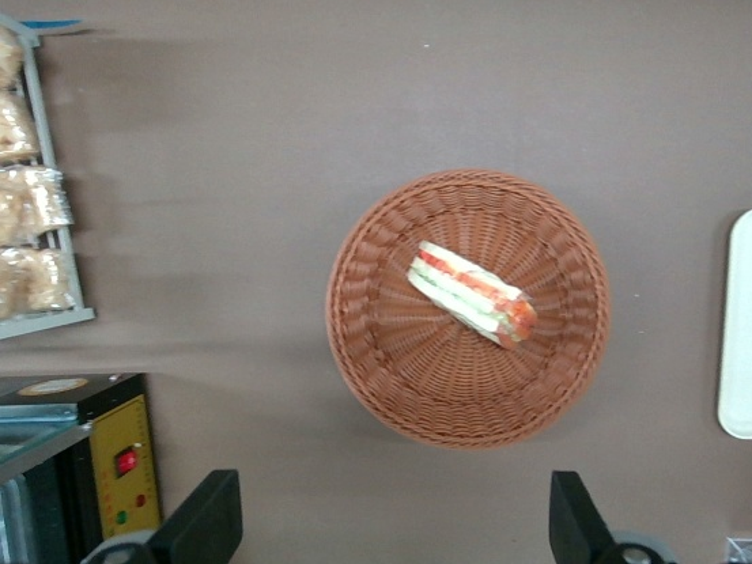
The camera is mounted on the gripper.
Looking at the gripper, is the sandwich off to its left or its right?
Right
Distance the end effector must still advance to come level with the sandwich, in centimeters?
Approx. 33.7 cm
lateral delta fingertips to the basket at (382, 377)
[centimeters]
Left by 4.8 cm
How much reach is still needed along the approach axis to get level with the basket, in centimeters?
Approx. 41.5 cm
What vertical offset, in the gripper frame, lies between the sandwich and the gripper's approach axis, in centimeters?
Up by 1.2 cm
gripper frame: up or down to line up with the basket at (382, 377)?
Down
